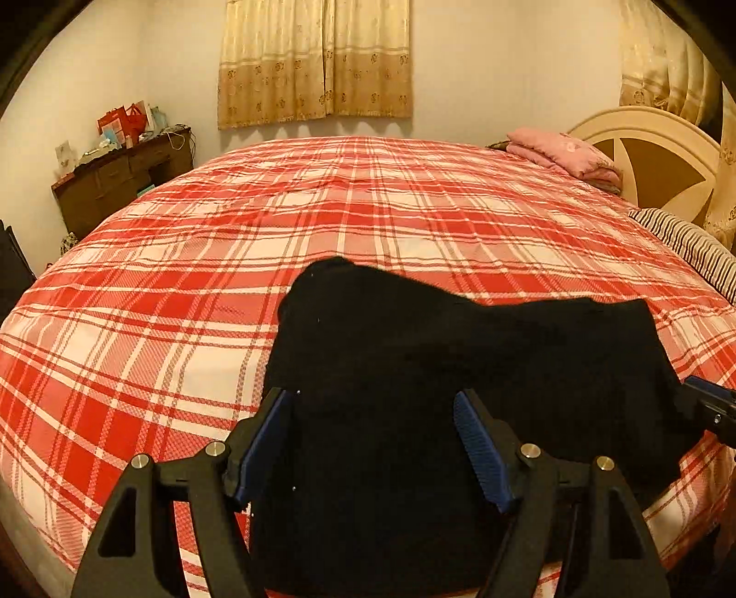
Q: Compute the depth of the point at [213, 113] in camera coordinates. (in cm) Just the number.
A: 163.7
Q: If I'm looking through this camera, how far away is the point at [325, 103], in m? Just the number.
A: 1.619
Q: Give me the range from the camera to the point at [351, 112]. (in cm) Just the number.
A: 172.9
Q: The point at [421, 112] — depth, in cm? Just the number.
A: 176.8
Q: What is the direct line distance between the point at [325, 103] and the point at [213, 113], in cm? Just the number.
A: 99.4
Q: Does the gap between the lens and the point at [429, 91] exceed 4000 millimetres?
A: no
